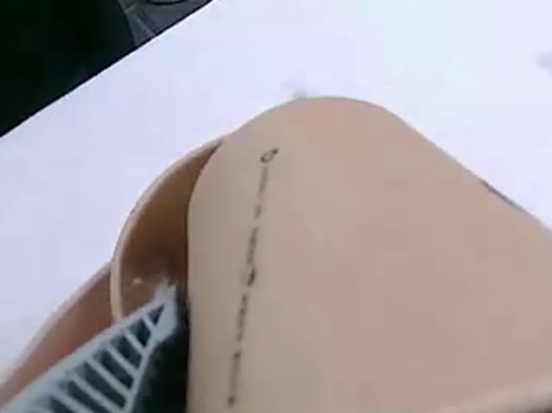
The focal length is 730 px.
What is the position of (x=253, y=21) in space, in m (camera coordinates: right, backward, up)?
(-0.013, -0.429, 0.109)

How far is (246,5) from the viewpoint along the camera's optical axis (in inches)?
17.14

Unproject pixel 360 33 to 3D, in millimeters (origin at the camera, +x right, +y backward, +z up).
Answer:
(48, -417, 98)

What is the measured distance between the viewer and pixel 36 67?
701 millimetres

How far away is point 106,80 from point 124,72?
11 millimetres

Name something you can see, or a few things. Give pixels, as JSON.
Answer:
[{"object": "paper cup", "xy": [407, 303]}]

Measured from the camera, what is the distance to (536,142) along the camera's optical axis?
0.37 m

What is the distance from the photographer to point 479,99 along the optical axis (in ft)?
1.27

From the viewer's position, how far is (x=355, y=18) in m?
0.42

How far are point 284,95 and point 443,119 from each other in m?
0.09

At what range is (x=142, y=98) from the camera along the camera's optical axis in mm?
412

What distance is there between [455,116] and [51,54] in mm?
459

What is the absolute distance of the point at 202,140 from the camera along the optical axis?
39.6 cm

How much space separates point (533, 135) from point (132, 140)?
0.682 ft

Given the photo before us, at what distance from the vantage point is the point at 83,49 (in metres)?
0.73
